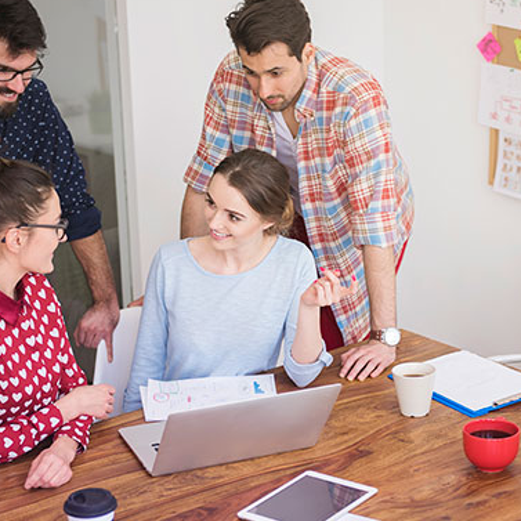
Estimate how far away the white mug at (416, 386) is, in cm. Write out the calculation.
Edges: (413, 362), (413, 417)
True span ~ 11.3 cm
Apparent span = 417 - 362 = 55 px
Focal length ~ 980 px
Depth = focal length * true span / apparent span = 980 * 11.3 / 55 = 201.3 cm
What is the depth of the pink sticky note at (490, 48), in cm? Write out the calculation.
Edges: (482, 37), (496, 56)
True span ~ 9.2 cm
Apparent span = sqrt((496 - 482)**2 + (56 - 37)**2) = 24 px
Depth = focal length * true span / apparent span = 980 * 9.2 / 24 = 375.7 cm
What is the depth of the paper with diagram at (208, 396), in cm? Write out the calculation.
Edges: (140, 399), (277, 393)
True span ~ 28.7 cm
Apparent span = sqrt((277 - 140)**2 + (399 - 393)**2) = 137 px
Depth = focal length * true span / apparent span = 980 * 28.7 / 137 = 205.3 cm
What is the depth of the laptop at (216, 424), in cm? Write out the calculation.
Edges: (118, 433), (341, 391)
True span ~ 40.5 cm
Apparent span = sqrt((341 - 118)**2 + (433 - 391)**2) = 227 px
Depth = focal length * true span / apparent span = 980 * 40.5 / 227 = 174.8 cm
